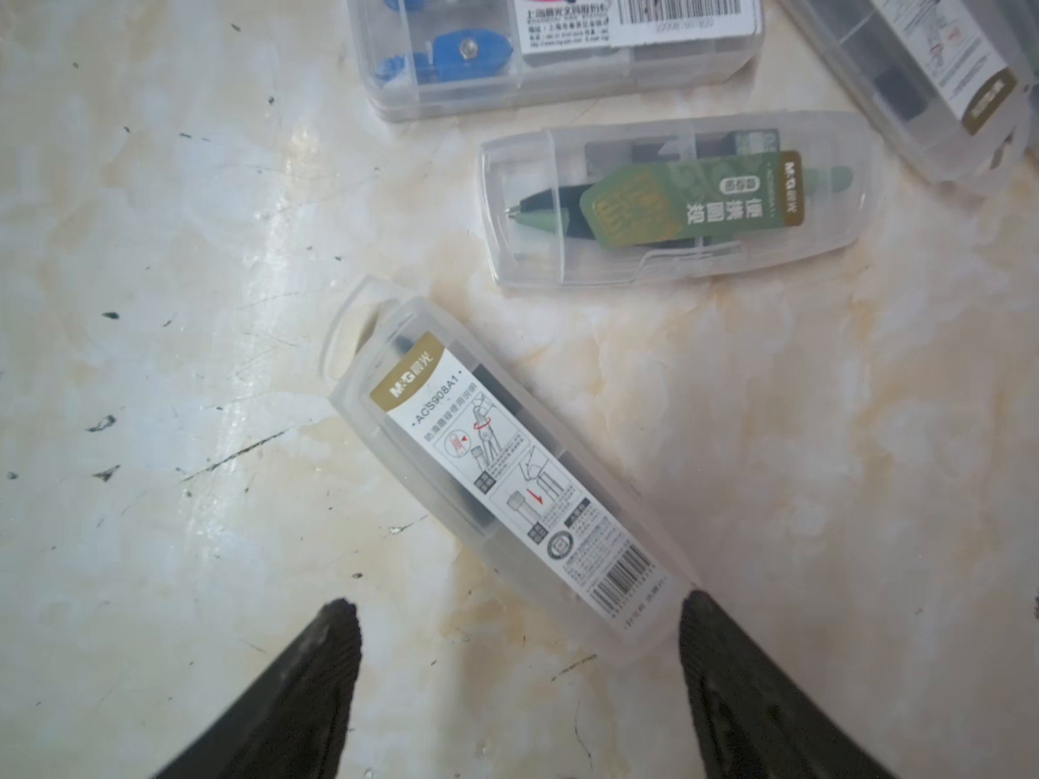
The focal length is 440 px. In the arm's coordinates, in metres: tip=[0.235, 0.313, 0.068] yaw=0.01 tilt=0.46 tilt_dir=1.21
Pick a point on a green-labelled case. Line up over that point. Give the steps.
Green-labelled case: pixel (687, 196)
Going straight down, the gripper lands at: (499, 548)
Error right in the image ~ 0.059 m
Error up in the image ~ 0.102 m
Image right, in the arm's axes = (cos(yaw), sin(yaw)) = (cos(0.01), sin(0.01)) = (1.000, 0.010)
Image up, in the arm's axes = (-sin(yaw), cos(yaw)) = (-0.010, 1.000)
Move = error right * image right + error up * image up = 0.059 * (1.000, 0.010) + 0.102 * (-0.010, 1.000) = (0.058, 0.103) m
New position = tip + move = (0.235, 0.313) + (0.058, 0.103) = (0.293, 0.416) m
Length of the move = sqrt(0.058**2 + 0.103**2) = 0.118 m
Lined up to begin with (within 0.02 m)? 0.118 >= 0.02, so no
